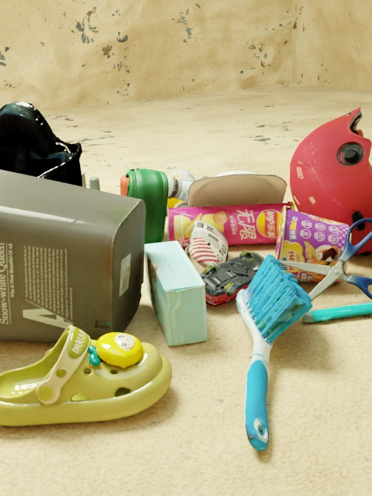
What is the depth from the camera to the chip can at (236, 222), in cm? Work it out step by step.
Edge pixels: (167, 212), (292, 206)
True size parallel to the image plane: about 21.0 cm
Size in pixels = sqrt((292 - 167)^2 + (212 - 206)^2) = 125 px
Focal length: about 630 px
Distance from the camera = focal length * true size / size in pixels = 630 * 21.0 / 125 = 105.8 cm
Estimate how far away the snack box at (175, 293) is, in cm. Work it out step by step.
Edge pixels: (170, 240), (185, 344)
True size parallel to the image plane: about 13.5 cm
Size in pixels = sqrt((185 - 170)^2 + (344 - 240)^2) = 105 px
Distance from the camera = focal length * true size / size in pixels = 630 * 13.5 / 105 = 81.0 cm
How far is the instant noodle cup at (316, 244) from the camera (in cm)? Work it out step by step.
Edge pixels: (278, 231), (343, 249)
True size parallel to the image plane: about 9.6 cm
Size in pixels = sqrt((343 - 278)^2 + (249 - 231)^2) = 67 px
Distance from the camera = focal length * true size / size in pixels = 630 * 9.6 / 67 = 90.3 cm
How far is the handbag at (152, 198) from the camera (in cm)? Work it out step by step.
Edge pixels: (147, 169), (147, 243)
True size parallel to the image plane: about 12.8 cm
Size in pixels = 243 - 169 = 74 px
Distance from the camera = focal length * true size / size in pixels = 630 * 12.8 / 74 = 109.0 cm
